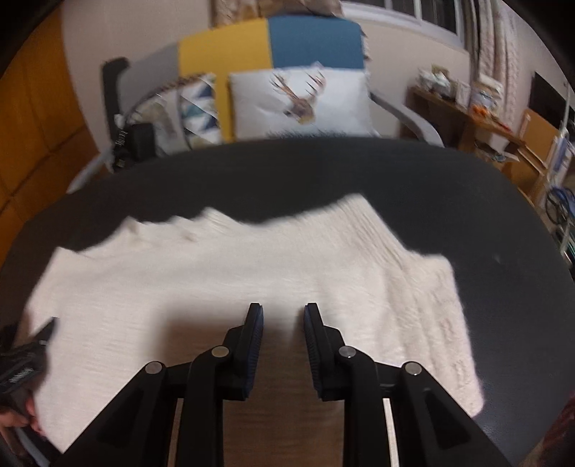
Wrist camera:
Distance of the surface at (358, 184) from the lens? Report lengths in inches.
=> around 10.0 in
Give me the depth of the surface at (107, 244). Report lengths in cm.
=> around 20.2 cm
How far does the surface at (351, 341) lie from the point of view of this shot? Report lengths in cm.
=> around 11.7 cm
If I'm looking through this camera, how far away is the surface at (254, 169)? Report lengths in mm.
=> around 296 mm
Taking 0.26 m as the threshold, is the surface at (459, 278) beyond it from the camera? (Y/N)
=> N
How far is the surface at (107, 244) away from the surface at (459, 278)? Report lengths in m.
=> around 0.385 m
